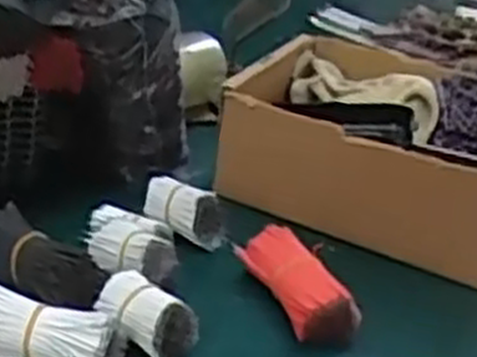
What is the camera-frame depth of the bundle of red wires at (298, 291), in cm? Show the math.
Edge pixels: (262, 229), (345, 343)
True size parallel to the image plane: about 8.3 cm
Size in pixels = sqrt((345 - 262)^2 + (343 - 229)^2) = 141 px
Focal length: about 940 px
Distance from the camera = focal length * true size / size in pixels = 940 * 8.3 / 141 = 55.3 cm
